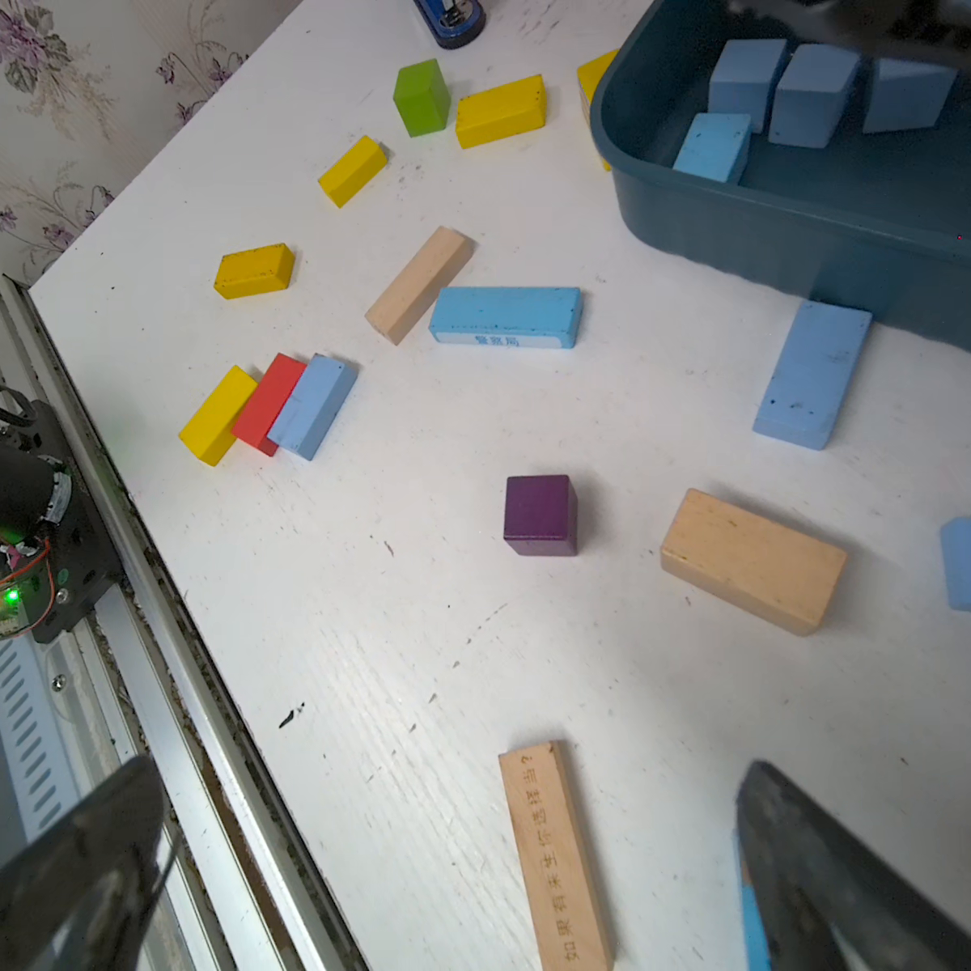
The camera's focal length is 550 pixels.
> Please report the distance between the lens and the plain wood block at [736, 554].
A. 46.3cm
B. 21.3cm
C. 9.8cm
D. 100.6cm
B.
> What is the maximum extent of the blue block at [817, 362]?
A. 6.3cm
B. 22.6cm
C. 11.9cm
A.
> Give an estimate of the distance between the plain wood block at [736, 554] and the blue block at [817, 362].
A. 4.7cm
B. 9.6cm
B.
